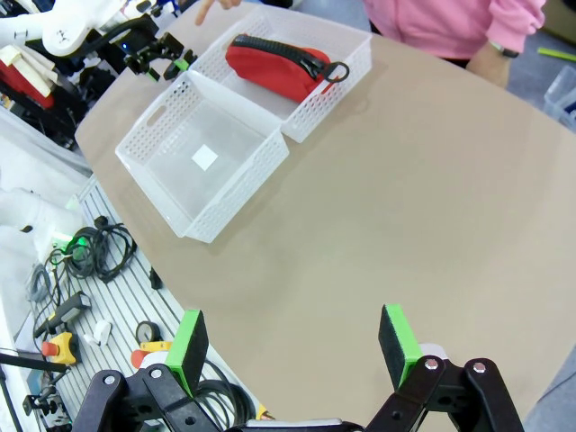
<question>Find the depth of the spot at 44,191. Measure in m. Number only.</question>
<answer>1.568</answer>
<question>Please tell me whether the spot at 474,99 or the spot at 104,251 is farther from the camera.</question>
<answer>spot at 104,251</answer>
<question>Can you tell me which is farther away, the spot at 243,259 or the spot at 403,411?</question>
<answer>spot at 243,259</answer>
